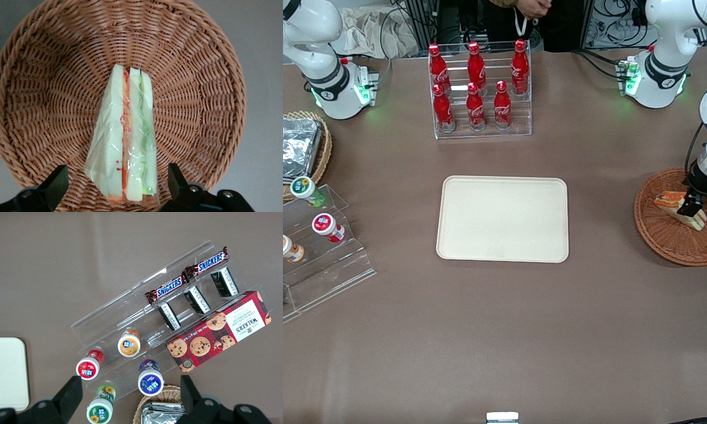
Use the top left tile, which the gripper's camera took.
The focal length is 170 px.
The round reddish-brown wicker basket near (199, 66) lies at a distance from the triangular white-bread sandwich near (126, 141) of about 14.7 centimetres.
From the lens, the triangular white-bread sandwich near (126, 141) is about 15.4 centimetres away.
Comparing point (37, 31) with point (76, 54), the object at greater depth is point (76, 54).
The segment joining point (37, 31) and point (154, 84) has a length of 14.7 centimetres.
Straight-line distance, point (50, 137) to point (153, 151): 15.1 centimetres.
